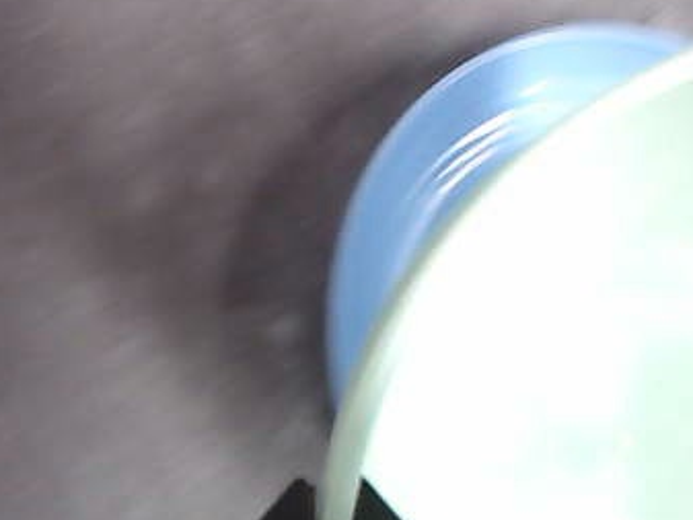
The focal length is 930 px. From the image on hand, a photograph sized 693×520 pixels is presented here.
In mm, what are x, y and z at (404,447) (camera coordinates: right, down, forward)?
(9, 31, 151)

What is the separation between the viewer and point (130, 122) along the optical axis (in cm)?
28.2

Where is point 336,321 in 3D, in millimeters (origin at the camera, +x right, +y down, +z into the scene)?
(-3, 17, 262)

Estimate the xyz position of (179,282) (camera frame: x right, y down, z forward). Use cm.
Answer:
(-4.9, 0.7, 27.5)

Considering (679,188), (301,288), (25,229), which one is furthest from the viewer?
(301,288)

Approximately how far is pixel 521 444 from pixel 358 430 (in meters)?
0.069

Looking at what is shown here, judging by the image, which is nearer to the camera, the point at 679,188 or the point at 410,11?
the point at 679,188

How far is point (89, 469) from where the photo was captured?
254mm

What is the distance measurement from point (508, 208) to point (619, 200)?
0.065ft

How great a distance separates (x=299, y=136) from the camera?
29.8cm

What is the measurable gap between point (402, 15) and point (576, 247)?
0.182m

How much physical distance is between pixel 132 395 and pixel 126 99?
0.295ft

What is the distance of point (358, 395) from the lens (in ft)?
0.342

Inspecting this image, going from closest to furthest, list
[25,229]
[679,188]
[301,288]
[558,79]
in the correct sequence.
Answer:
[679,188]
[25,229]
[301,288]
[558,79]

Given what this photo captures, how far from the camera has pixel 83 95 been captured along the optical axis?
280 millimetres

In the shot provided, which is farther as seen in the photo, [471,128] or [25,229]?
[471,128]

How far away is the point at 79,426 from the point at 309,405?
6.6 cm

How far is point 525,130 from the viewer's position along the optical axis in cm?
31.4

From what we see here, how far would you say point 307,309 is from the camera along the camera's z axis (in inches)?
11.21

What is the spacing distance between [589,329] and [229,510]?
0.451ft

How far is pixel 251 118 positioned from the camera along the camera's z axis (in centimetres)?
29.5

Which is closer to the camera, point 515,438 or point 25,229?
point 515,438

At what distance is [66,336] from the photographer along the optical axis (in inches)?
10.29
